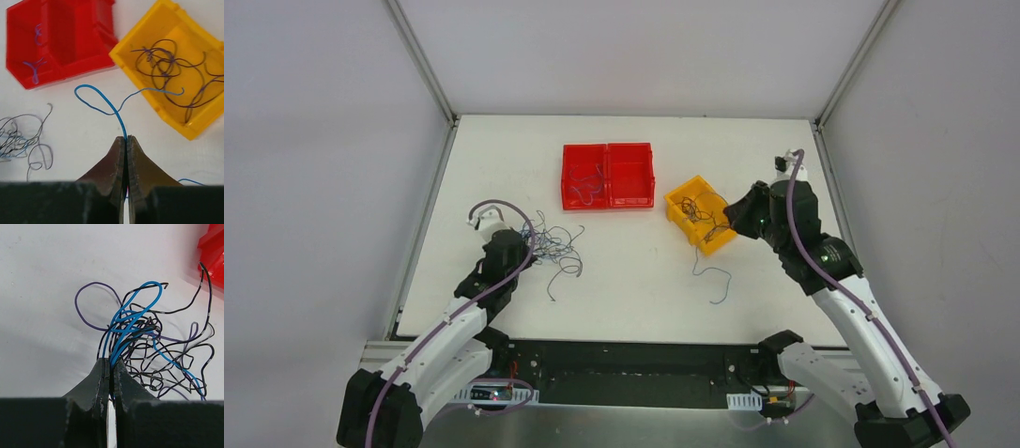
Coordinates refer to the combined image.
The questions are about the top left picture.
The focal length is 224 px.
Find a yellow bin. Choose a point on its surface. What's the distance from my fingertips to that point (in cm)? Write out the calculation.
Where the fingertips would meet: pixel (123, 136), depth ≈ 14.9 cm
Yellow bin: pixel (220, 113), depth ≈ 31.5 cm
Ahead = object depth - fingertip depth = 31.5 - 14.9 = 16.6 cm
Right of the fingertips ≈ 13.5 cm
Down from the fingertips ≈ -1.3 cm
Total distance = √(ahead² + right² + down²) = √(16.6² + 13.5² + (-1.3)²) = 21.4 cm
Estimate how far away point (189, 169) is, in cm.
35.8
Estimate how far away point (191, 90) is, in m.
0.365
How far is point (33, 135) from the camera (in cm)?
52.9
